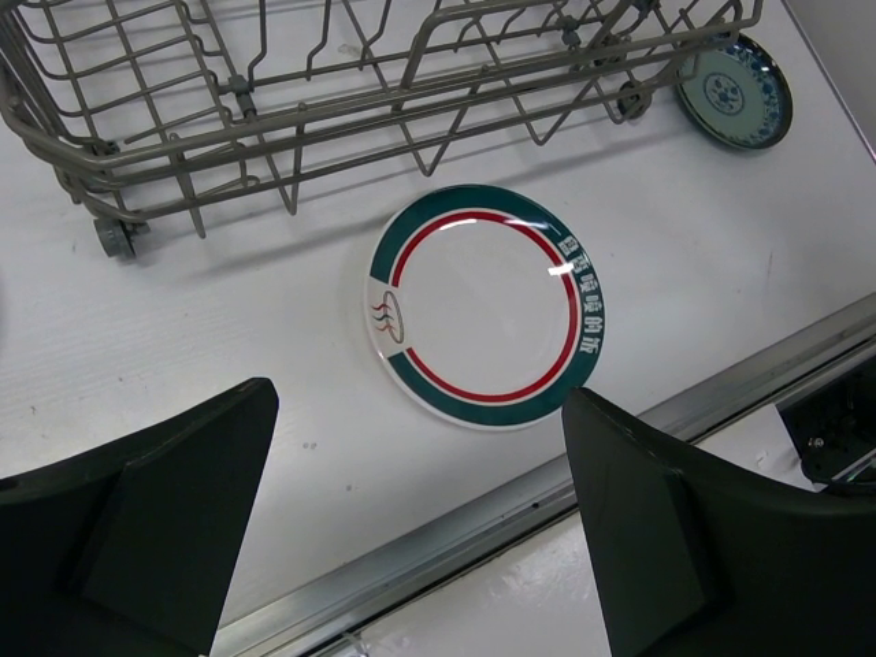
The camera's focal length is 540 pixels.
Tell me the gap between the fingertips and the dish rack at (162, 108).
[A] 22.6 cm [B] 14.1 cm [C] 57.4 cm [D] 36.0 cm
D

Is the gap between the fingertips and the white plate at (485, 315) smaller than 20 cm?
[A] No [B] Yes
A

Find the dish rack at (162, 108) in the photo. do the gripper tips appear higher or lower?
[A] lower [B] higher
A

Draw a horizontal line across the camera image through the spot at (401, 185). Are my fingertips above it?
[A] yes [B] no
B

